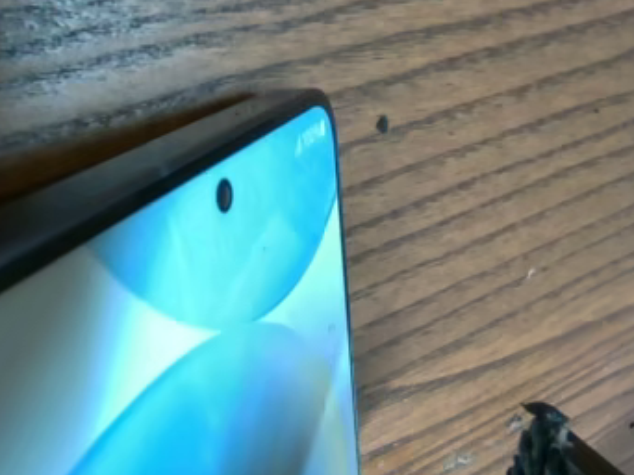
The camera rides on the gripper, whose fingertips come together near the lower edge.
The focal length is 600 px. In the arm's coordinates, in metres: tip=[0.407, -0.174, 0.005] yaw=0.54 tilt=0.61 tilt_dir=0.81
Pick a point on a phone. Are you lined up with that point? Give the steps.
Phone: at (99, 425)
Going straight down, the gripper lands at: (315, 449)
Error right in the picture: about -0.034 m
Error up in the picture: about 0.024 m
Picture right, in the arm's axes = (cos(yaw), sin(yaw)) = (cos(0.54), sin(0.54)) = (0.858, 0.514)
Picture up, in the arm's axes = (-sin(yaw), cos(yaw)) = (-0.514, 0.858)
Move = error right * picture right + error up * picture up = -0.034 * (0.858, 0.514) + 0.024 * (-0.514, 0.858) = (-0.042, 0.003) m
Target = tip + move = (0.407, -0.174) + (-0.042, 0.003) = (0.365, -0.171) m
Length of the move = sqrt((-0.042)^2 + 0.003^2) = 0.042 m
Lined up (within 0.02 m)? 0.042 >= 0.02, so no
